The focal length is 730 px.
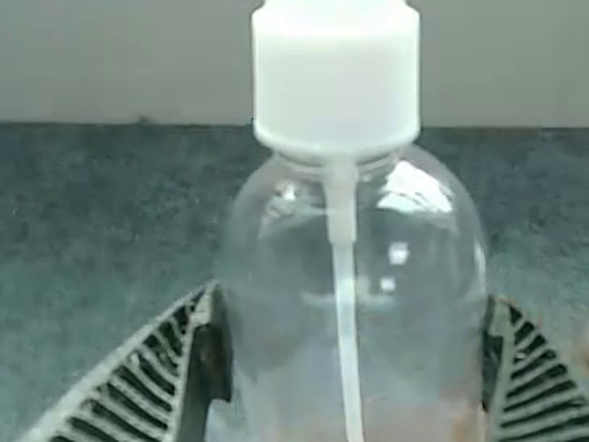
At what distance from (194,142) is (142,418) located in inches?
11.93

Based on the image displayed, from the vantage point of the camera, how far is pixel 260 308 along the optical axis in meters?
0.114

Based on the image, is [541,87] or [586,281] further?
[541,87]

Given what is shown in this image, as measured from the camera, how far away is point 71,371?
29.4 cm

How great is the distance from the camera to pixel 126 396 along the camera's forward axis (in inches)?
3.96

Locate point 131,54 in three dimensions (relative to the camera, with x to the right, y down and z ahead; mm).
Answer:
(-84, -86, 375)

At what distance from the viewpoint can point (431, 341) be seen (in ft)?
0.361

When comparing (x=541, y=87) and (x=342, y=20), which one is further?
(x=541, y=87)

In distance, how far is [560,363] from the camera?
10.4 cm

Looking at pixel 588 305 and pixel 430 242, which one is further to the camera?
pixel 588 305

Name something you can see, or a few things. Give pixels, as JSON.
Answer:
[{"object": "clear bottle", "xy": [350, 268]}]

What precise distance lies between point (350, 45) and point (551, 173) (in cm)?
32.5

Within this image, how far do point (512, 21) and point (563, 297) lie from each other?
0.145 m

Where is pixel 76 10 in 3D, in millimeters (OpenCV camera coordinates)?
(-107, -104, 357)

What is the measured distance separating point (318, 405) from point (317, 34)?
5.7cm

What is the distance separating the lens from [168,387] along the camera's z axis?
0.105 m

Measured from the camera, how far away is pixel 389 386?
0.112 metres

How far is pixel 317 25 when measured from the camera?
0.302 feet
